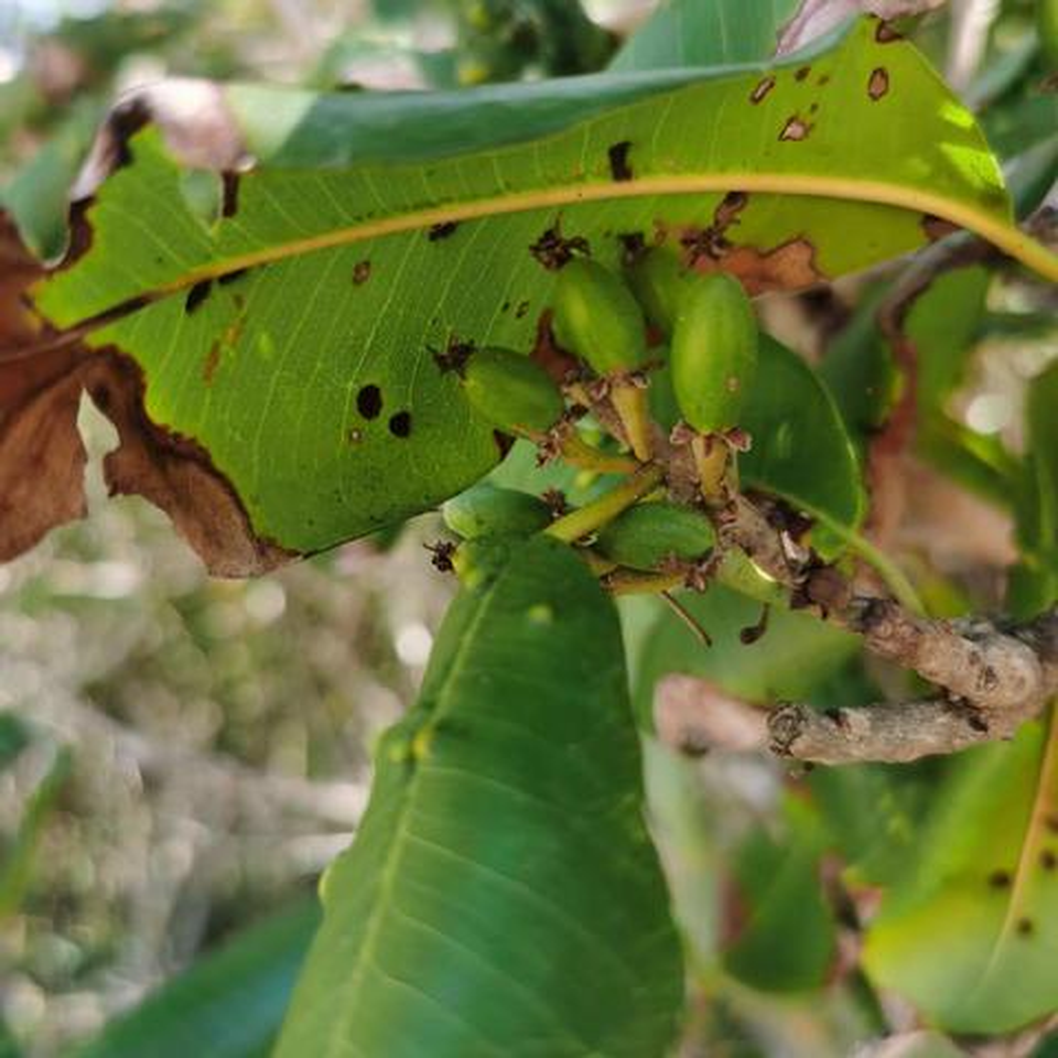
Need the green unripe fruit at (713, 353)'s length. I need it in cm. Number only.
1.5
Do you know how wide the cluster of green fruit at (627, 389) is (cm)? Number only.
2.9
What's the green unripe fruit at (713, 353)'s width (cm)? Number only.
0.8
